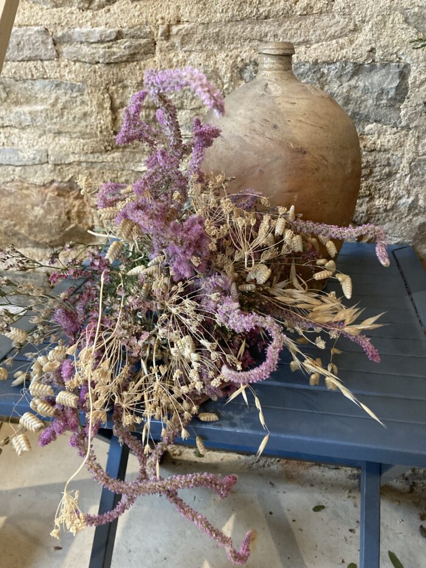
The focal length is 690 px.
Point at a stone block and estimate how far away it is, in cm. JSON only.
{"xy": [361, 88], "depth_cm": 147.6}
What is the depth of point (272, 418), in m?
1.046
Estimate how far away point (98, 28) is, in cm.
148.2
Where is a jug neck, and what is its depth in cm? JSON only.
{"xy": [276, 59], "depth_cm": 124.6}
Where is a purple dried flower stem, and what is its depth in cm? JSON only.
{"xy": [337, 328], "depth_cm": 104.7}
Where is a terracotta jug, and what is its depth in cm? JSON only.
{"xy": [288, 142], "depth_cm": 118.9}
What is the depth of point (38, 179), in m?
1.650
